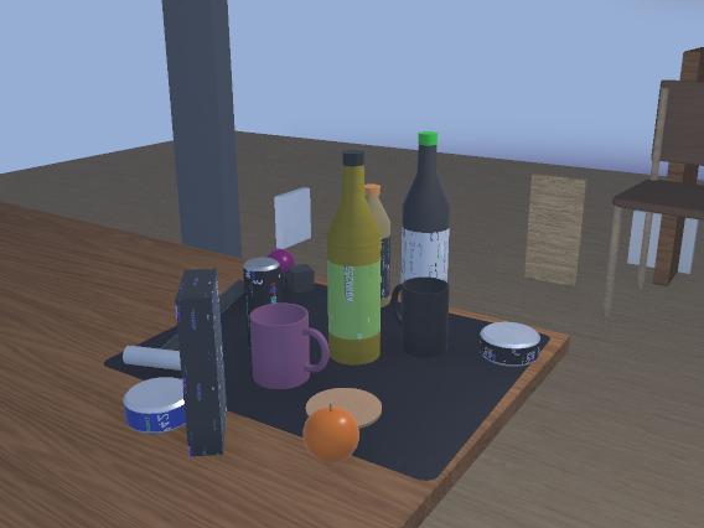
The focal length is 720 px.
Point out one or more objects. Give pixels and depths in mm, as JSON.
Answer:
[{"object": "mug", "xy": [283, 346], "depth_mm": 945}, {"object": "box", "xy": [201, 361], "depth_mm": 783}, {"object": "bottle", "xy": [425, 218], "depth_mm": 1120}, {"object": "can", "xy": [155, 405], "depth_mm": 859}]

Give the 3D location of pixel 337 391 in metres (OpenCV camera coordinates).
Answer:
(-0.019, 0.168, 0.953)

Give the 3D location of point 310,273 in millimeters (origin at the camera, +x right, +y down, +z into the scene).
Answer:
(-75, 17, 1294)

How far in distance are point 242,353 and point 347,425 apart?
0.321 metres

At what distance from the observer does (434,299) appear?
3.360ft

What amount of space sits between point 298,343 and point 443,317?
224 mm

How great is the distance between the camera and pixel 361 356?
1028mm

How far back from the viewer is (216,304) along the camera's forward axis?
81.4cm

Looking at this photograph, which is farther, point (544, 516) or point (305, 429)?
point (544, 516)

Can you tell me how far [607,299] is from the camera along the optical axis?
8.961ft

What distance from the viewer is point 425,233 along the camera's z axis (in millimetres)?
1128

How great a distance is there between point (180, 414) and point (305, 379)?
0.186 metres

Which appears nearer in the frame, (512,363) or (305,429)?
(305,429)

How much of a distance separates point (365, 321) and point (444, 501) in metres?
0.887

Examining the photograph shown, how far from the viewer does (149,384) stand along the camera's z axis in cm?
90.8

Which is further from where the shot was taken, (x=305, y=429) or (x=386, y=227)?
(x=386, y=227)

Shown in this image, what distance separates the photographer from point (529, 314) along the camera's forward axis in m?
2.778

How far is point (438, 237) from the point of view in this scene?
1134 millimetres
